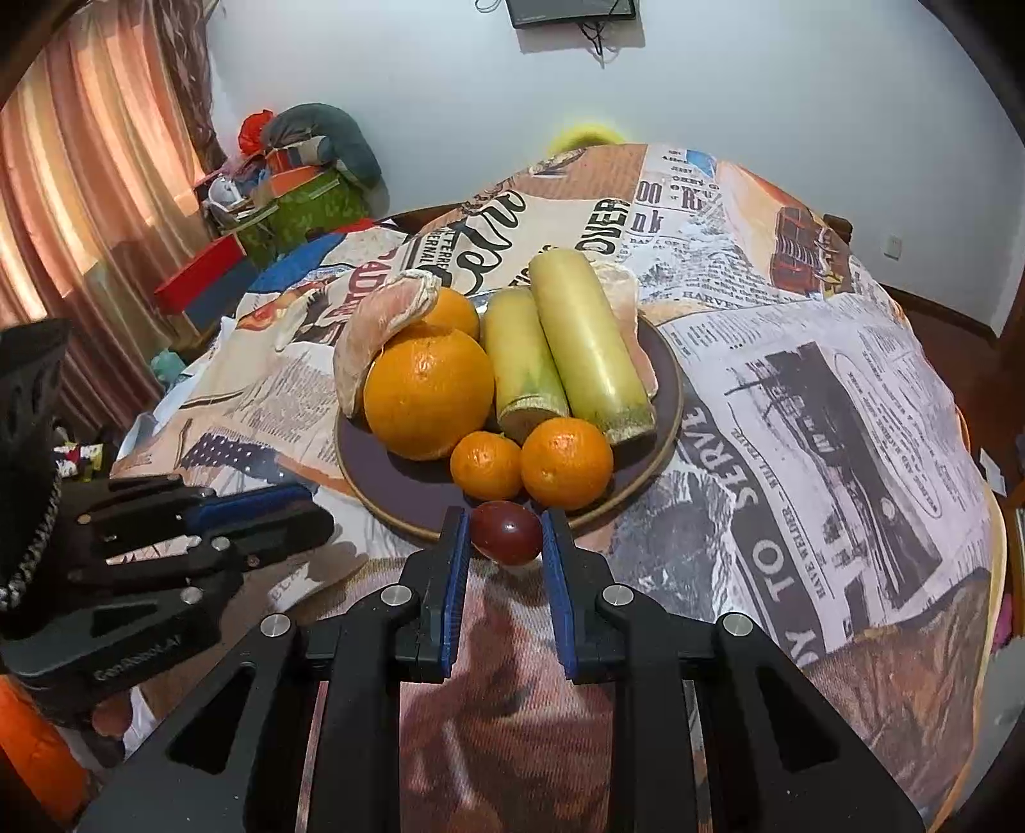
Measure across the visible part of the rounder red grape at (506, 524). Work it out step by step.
Physical size ≈ 2.2 cm
Endpoints: (506, 500), (506, 567)
Size in the image = 567 − 500 = 67 px
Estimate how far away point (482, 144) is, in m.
1.210
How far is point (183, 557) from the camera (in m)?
0.093
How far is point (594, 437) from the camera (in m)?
0.147
